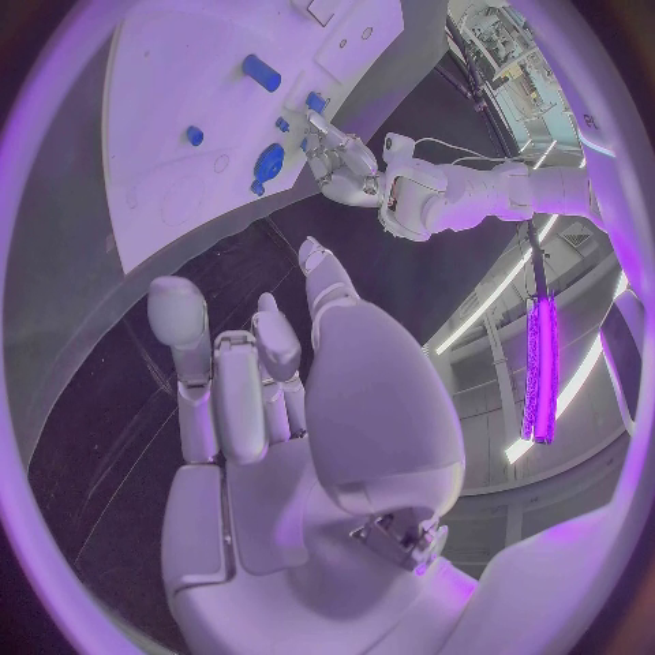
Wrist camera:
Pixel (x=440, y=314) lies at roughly 113.3 cm from the camera.
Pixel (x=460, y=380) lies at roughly 249.1 cm from the camera.
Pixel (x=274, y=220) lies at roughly 92.1 cm from the camera.
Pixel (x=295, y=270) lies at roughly 95.1 cm from the camera.
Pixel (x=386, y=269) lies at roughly 107.6 cm from the camera.
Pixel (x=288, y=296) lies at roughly 90.0 cm from the camera.
